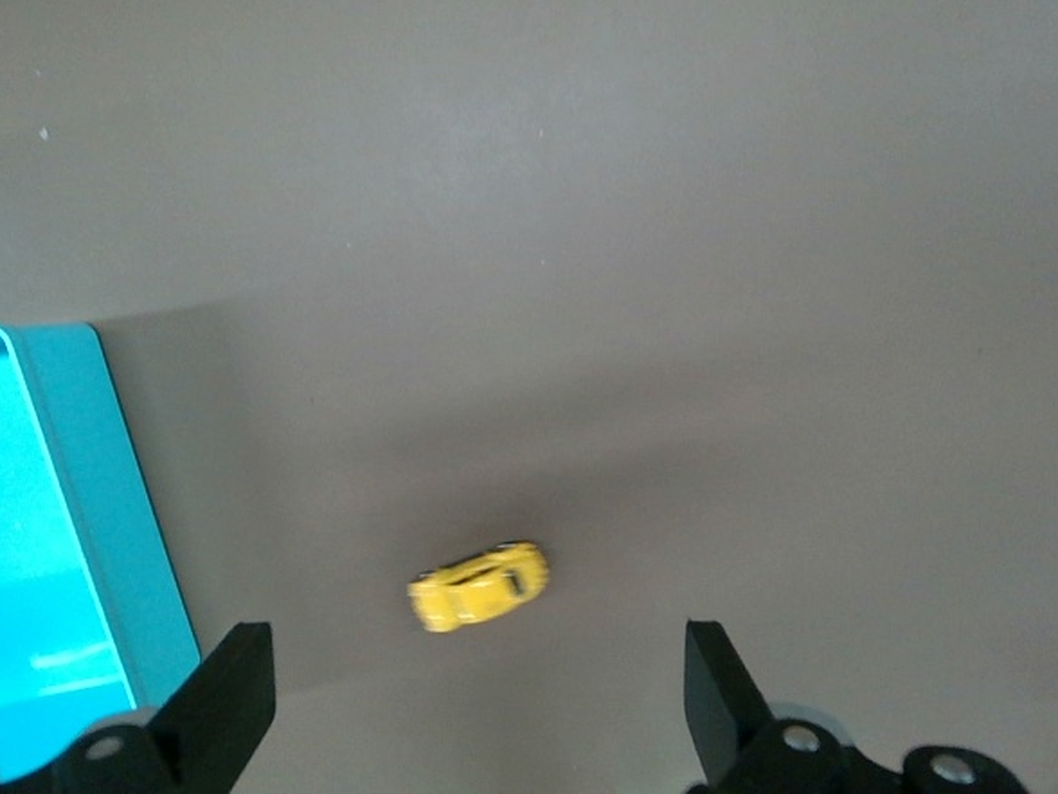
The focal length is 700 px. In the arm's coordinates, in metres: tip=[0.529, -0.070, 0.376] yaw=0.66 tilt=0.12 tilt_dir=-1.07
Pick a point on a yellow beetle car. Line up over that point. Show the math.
Yellow beetle car: pixel (479, 589)
Going straight down, the gripper lands at: (521, 349)
Offset right in the picture ≈ -0.034 m
Offset up in the picture ≈ -0.176 m
Picture right, in the arm's axes = (cos(yaw), sin(yaw)) = (cos(0.66), sin(0.66)) = (0.790, 0.613)
Picture up, in the arm's axes = (-sin(yaw), cos(yaw)) = (-0.613, 0.790)
Move = offset right · picture right + offset up · picture up = -0.034 · (0.790, 0.613) + (-0.176) · (-0.613, 0.790) = (0.081, -0.160) m
Goal = tip + move = (0.529, -0.070) + (0.081, -0.160) = (0.610, -0.230) m
Length of the move = √(0.081² + (-0.160)²) = 0.179 m
Lined up already (within 0.02 m)? 0.179 ≥ 0.02, so no
